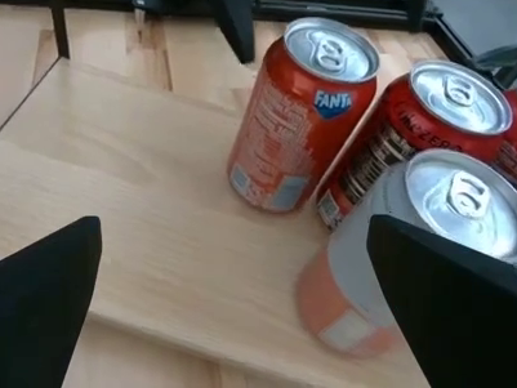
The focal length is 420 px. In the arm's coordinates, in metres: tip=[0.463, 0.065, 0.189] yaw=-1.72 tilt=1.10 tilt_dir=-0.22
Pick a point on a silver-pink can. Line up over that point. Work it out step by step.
Silver-pink can: at (359, 266)
Where the gripper would land: below the image
Offset right in the image ≈ 0.078 m
Offset up in the image ≈ 0.036 m
Image right, in the arm's axes = (cos(yaw), sin(yaw)) = (cos(-1.72), sin(-1.72)) = (-0.149, -0.989)
Image up, in the arm's axes = (-sin(yaw), cos(yaw)) = (0.989, -0.149)
Move = offset right × image right + offset up × image up = 0.078 × (-0.149, -0.989) + 0.036 × (0.989, -0.149) = (0.024, -0.083) m
Goal = tip + move = (0.463, 0.065) + (0.024, -0.083) = (0.487, -0.018) m
Length of the move = √(0.024² + (-0.083)²) = 0.086 m
Lined up before moving (within 0.02 m)? 0.086 ≥ 0.02, so no
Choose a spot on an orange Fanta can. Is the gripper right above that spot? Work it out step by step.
Orange Fanta can: at (298, 119)
Where the gripper would land: below the image
Offset right in the image ≈ 0.052 m
Offset up in the image ≈ 0.113 m
Image right, in the arm's axes = (cos(yaw), sin(yaw)) = (cos(-1.72), sin(-1.72)) = (-0.149, -0.989)
Image up, in the arm's axes = (-sin(yaw), cos(yaw)) = (0.989, -0.149)
Move = offset right × image right + offset up × image up = 0.052 × (-0.149, -0.989) + 0.113 × (0.989, -0.149) = (0.104, -0.068) m
Goal = tip + move = (0.463, 0.065) + (0.104, -0.068) = (0.567, -0.003) m
Length of the move = √(0.104² + (-0.068)²) = 0.124 m
Lined up (within 0.02 m)? 0.124 ≥ 0.02, so no
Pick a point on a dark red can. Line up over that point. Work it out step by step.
Dark red can: at (426, 135)
Where the gripper would land: below the image
Offset right in the image ≈ 0.112 m
Offset up in the image ≈ 0.094 m
Image right, in the arm's axes = (cos(yaw), sin(yaw)) = (cos(-1.72), sin(-1.72)) = (-0.149, -0.989)
Image up, in the arm's axes = (-sin(yaw), cos(yaw)) = (0.989, -0.149)
Move = offset right × image right + offset up × image up = 0.112 × (-0.149, -0.989) + 0.094 × (0.989, -0.149) = (0.076, -0.125) m
Goal = tip + move = (0.463, 0.065) + (0.076, -0.125) = (0.539, -0.060) m
Length of the move = √(0.076² + (-0.125)²) = 0.146 m
Lined up before moving (within 0.02 m)? 0.146 ≥ 0.02, so no
